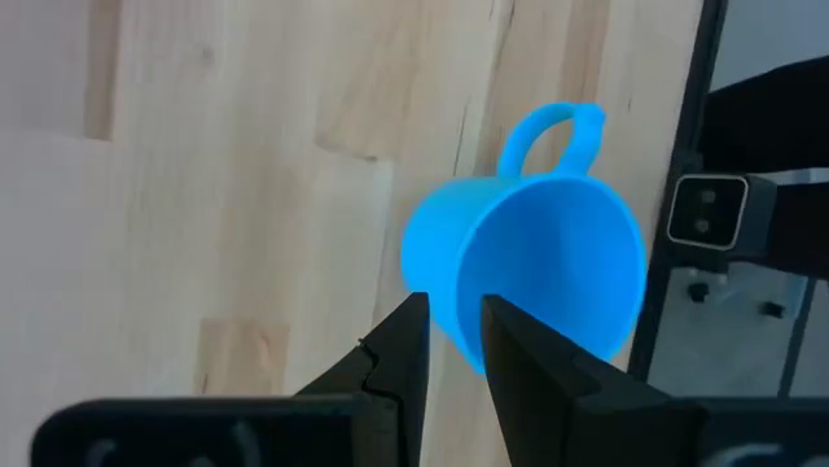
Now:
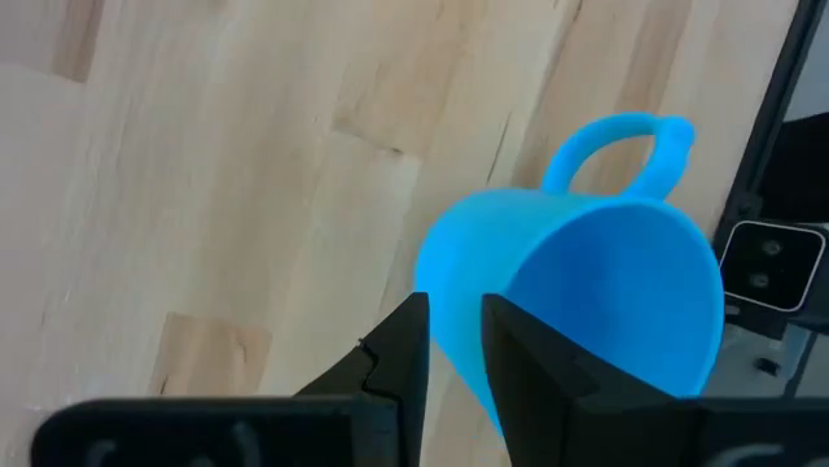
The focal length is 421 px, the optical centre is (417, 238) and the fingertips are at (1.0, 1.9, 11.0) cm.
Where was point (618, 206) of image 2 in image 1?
[546, 182]
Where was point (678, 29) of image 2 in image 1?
[602, 22]
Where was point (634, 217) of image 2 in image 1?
[561, 189]
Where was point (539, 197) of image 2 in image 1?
[485, 183]
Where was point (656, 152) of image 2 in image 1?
[573, 134]
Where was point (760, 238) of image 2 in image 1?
[699, 189]
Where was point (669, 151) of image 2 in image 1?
[584, 132]
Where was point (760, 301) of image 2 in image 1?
[705, 243]
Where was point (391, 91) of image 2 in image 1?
[360, 109]
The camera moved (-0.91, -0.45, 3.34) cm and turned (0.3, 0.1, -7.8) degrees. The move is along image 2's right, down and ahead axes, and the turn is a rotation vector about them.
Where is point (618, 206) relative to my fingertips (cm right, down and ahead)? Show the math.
Match in image 1: (546, 182)
Lens distortion: small
With the camera's turn undone = (546, 182) rotated by (-0.3, -0.1, 7.8) degrees = (551, 202)
Disparity in x = 551 - 618 = -67 px
Pixels from centre = 551 - 417 = 134 px
Depth = (focal length * move right - pixels from centre * move ahead) / disparity = (421 * (-0.91) - 134 * 3.34) / (-67) = (-383.11 - 447.56) / (-67) = -830.67 / (-67) = 12.4 cm
Right of the camera = (x - centre x) * depth / focal length = (618 - 417) * 12.4 / 421 = 5.9 cm
Down from the camera = (y - centre y) * depth / focal length = (206 - 238) * 12.4 / 421 = -0.9 cm
Offset = (right, down, depth) - fingertips = (5.9, -0.9, 12.4) - (1.0, 1.9, 11.0) = (4.9, -2.8, 1.4) cm
Would closing now pinch that exact spot? no
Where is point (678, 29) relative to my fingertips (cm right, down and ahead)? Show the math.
Match in image 1: (602, 22)
Lens distortion: small
With the camera's turn undone = (602, 22) rotated by (-0.3, -0.1, 7.8) degrees = (628, 52)
Disparity in x = 628 - 678 = -50 px
Pixels from centre = 628 - 417 = 211 px
Depth = (focal length * move right - pixels from centre * move ahead) / disparity = (421 * (-0.91) - 211 * 3.34) / (-50) = (-383.11 - 704.74) / (-50) = -1087.85 / (-50) = 21.8 cm
Right of the camera ≈ 13.7 cm
Down from the camera ≈ -11.0 cm
Offset = (right, down, depth) - fingertips = (13.7, -11.0, 21.8) - (1.0, 1.9, 11.0) = (12.7, -12.9, 10.8) cm
Would closing now pinch that exact spot? no
